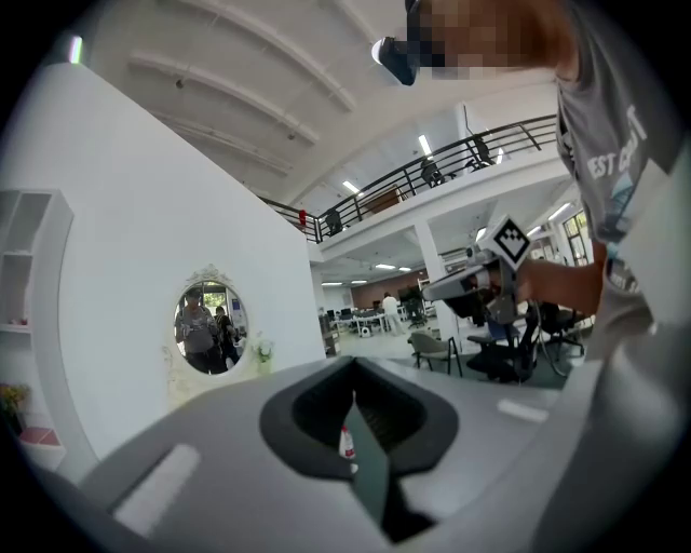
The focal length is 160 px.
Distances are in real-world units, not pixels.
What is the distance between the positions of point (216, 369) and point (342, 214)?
4.137 m

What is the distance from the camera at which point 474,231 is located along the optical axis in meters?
3.802

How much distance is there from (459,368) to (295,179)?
6.117 metres

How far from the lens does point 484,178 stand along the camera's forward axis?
6.824ft

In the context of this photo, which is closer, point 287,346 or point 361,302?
point 287,346

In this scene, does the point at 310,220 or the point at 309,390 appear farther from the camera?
the point at 310,220

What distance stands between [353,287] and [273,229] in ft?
18.238

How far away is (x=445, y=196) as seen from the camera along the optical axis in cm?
249.8

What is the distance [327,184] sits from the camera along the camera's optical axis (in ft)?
16.438

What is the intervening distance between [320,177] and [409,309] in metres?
5.756

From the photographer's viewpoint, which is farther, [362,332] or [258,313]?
[362,332]

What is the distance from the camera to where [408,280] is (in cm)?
625.7

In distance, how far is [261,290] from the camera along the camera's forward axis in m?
1.158

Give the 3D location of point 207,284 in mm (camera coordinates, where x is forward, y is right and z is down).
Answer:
(843, -890, 40)

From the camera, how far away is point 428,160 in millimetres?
2925

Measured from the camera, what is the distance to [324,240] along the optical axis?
4.222 metres

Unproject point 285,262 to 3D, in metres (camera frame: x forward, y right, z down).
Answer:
(1.428, -0.574, -0.140)

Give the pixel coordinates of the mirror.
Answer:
[207, 336]
